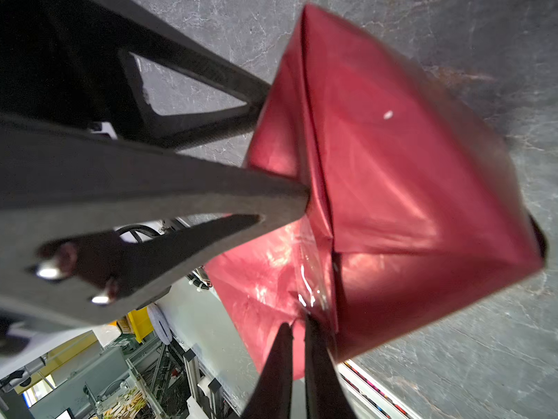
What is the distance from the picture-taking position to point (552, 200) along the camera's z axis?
0.405 feet

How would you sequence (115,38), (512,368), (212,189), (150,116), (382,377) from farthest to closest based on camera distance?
(382,377)
(512,368)
(150,116)
(115,38)
(212,189)

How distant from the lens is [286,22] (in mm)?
191

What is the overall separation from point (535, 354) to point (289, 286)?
7.92 inches

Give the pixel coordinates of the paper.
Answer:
(413, 174)

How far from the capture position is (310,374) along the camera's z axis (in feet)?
0.22

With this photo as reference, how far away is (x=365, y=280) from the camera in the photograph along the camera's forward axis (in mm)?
71

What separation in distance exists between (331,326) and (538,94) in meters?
0.16

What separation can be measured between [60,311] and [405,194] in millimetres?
92

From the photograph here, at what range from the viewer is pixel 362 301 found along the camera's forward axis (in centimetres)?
7.4

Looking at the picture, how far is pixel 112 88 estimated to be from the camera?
95 millimetres

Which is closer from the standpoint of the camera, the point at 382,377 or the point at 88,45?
the point at 88,45

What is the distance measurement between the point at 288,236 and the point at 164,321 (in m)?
0.91

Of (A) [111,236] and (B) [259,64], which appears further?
(B) [259,64]

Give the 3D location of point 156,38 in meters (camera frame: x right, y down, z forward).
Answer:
(-0.042, -0.055, 0.083)

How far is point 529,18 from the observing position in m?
0.10

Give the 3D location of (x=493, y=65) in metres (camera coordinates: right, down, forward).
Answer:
(0.121, -0.076, 0.120)

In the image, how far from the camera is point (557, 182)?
4.68 inches
